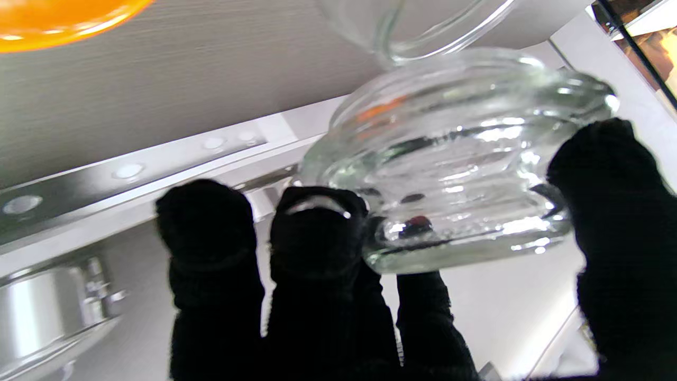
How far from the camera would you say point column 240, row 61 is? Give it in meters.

Estimated at 0.304 meters.

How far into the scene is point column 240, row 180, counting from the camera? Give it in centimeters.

Looks like 37.7 centimeters.

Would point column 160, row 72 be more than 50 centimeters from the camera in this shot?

No.

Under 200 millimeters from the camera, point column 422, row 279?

Yes.

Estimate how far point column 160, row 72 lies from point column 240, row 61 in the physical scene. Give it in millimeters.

It's about 77 millimeters.

